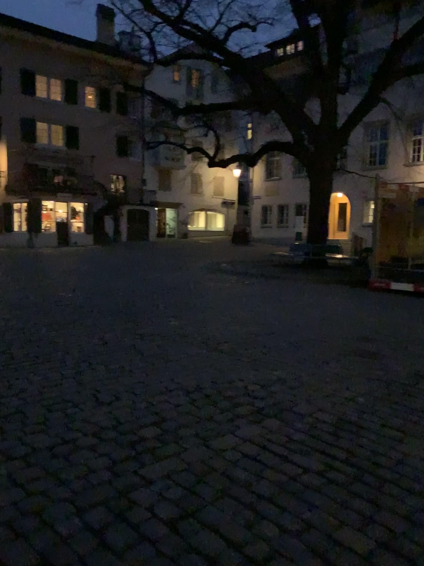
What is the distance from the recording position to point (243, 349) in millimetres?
4961

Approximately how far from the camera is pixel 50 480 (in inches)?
96.0

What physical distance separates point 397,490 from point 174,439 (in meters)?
1.30

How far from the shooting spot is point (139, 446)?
2.82 m

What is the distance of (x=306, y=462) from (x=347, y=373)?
1752 mm

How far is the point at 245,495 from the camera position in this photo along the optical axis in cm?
235

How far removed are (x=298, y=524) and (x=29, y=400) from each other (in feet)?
7.21

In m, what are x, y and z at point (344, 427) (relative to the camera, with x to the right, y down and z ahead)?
(0.91, 1.02, 3.18)

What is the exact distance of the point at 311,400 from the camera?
3.63 m

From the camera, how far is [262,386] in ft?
12.8

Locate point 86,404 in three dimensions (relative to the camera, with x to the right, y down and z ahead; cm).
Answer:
(-91, 93, 341)

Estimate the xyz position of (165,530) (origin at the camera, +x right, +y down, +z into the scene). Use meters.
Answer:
(-0.20, 1.12, 2.07)

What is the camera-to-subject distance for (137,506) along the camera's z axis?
2242 mm

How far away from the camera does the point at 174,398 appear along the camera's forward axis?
3607 millimetres

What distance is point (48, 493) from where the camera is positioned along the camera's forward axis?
91.6 inches
